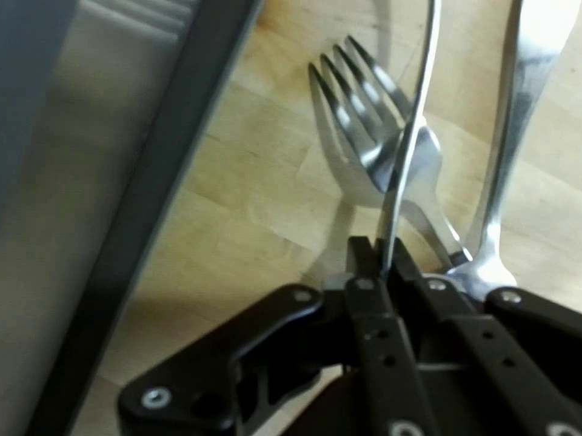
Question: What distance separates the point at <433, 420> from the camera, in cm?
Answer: 7 cm.

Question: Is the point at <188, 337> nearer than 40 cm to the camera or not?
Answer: Yes

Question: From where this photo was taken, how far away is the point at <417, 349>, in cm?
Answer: Roughly 13 cm.

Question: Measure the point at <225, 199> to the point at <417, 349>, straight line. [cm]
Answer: They're about 9 cm apart.

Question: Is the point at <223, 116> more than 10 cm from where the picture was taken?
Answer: Yes

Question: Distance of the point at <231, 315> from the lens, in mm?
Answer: Close to 189 mm.

